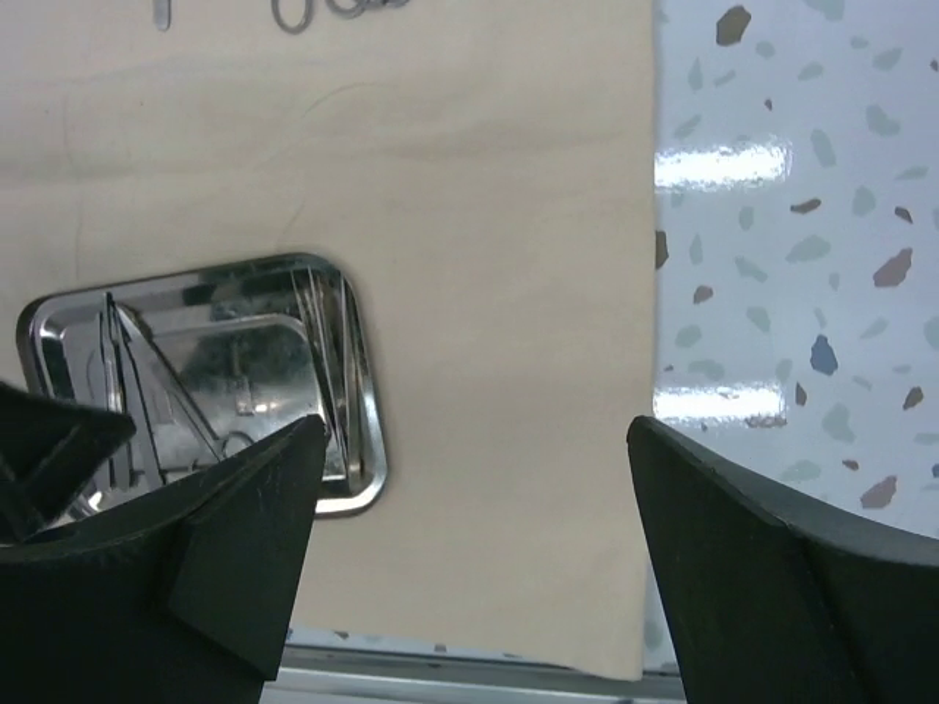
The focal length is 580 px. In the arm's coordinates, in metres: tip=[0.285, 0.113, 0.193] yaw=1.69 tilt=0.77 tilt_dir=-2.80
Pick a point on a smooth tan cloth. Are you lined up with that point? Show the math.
Smooth tan cloth: at (451, 147)
Spot straight below the gripper: (546, 350)
Gap right in the picture ≈ -0.052 m
Gap up in the picture ≈ 0.111 m
Picture right, in the arm's axes = (cos(yaw), sin(yaw)) = (cos(1.69), sin(1.69)) = (-0.119, 0.993)
Picture up, in the arm's axes = (-sin(yaw), cos(yaw)) = (-0.993, -0.119)
Move = gap right * picture right + gap up * picture up = -0.052 * (-0.119, 0.993) + 0.111 * (-0.993, -0.119) = (-0.104, -0.065) m
New position = tip + move = (0.285, 0.113) + (-0.104, -0.065) = (0.181, 0.048) m
Length of the move = sqrt((-0.104)^2 + (-0.065)^2) = 0.123 m
Lined up (within 0.02 m)? 0.123 >= 0.02, so no
